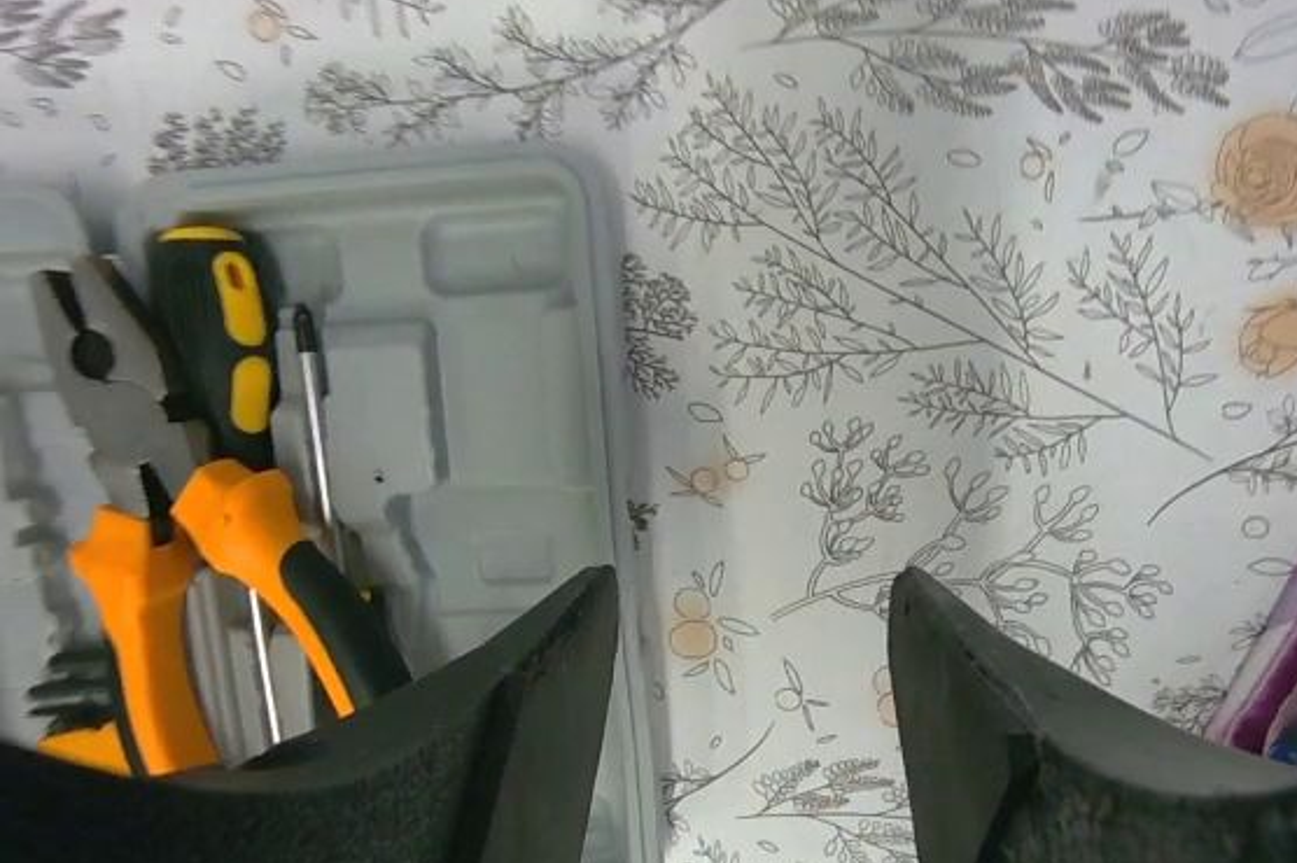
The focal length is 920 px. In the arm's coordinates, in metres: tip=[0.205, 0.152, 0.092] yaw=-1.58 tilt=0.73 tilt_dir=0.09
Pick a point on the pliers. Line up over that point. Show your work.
Pliers: at (117, 367)
Going straight down, the gripper lands at: (785, 499)
Gap right in the image ≈ -0.150 m
Gap up in the image ≈ 0.037 m
Image right, in the arm's axes = (cos(yaw), sin(yaw)) = (cos(-1.58), sin(-1.58)) = (-0.009, -1.000)
Image up, in the arm's axes = (-sin(yaw), cos(yaw)) = (1.000, -0.009)
Move = gap right * image right + gap up * image up = -0.150 * (-0.009, -1.000) + 0.037 * (1.000, -0.009) = (0.038, 0.150) m
Target = tip + move = (0.205, 0.152) + (0.038, 0.150) = (0.243, 0.302) m
Distance to move = sqrt(0.038^2 + 0.150^2) = 0.155 m
Already lined up (within 0.02 m)? 0.155 >= 0.02, so no
